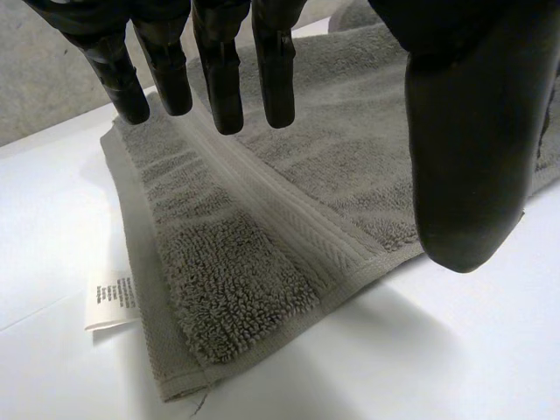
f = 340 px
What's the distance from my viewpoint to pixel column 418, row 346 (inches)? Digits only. 6.5
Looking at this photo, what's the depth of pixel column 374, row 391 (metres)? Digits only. 0.152
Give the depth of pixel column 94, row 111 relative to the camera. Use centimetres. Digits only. 62.1
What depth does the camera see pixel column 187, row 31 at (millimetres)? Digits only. 669
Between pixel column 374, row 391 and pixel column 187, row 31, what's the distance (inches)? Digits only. 28.0
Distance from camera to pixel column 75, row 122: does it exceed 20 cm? yes
